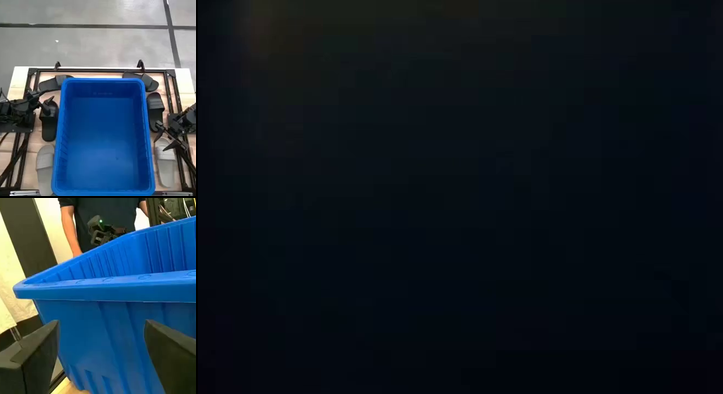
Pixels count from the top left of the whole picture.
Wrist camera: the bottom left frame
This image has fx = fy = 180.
(1) Calculate the distance from pixel (62, 246) to pixel (79, 319). Measure in inches. No need to be exact.
Solution: Approximately 87 inches.
(2) in the picture how much farther away pixel (57, 250) is than pixel (79, 319)
Measure in inches. No need to be exact.
Solution: Approximately 81 inches.
(3) Straight-line distance, pixel (38, 282) to pixel (57, 250) (inches)? No need to be exact.
Solution: Approximately 84 inches.
(4) checking depth order, pixel (19, 227) or pixel (153, 323) nearer the camera?
Solution: Pixel (153, 323).
(5) Depth-wise, pixel (170, 366) or pixel (38, 282): which comes first?
Solution: Pixel (170, 366).
(6) What's the depth to pixel (62, 246) (inches)? No need to be exact.
Solution: Approximately 89 inches.
(7) Length of the straight line joining pixel (153, 323) and pixel (19, 227) (inches)? No need to be exact.
Solution: Approximately 88 inches.
